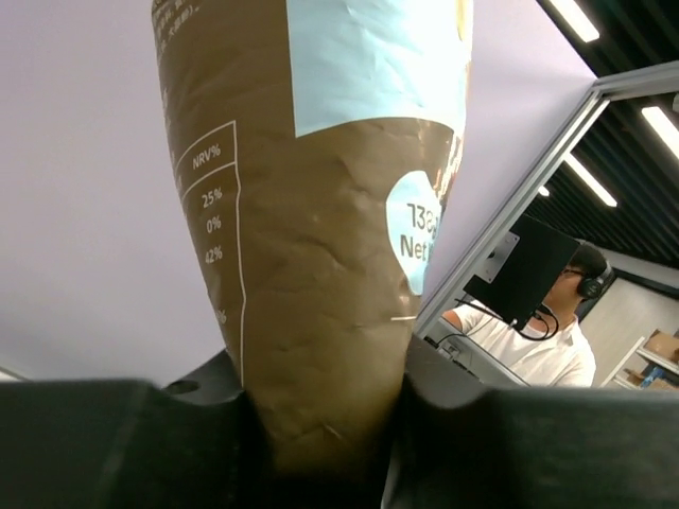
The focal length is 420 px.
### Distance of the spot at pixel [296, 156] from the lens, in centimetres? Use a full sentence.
The spot at pixel [296, 156] sits 7.5 cm from the camera.

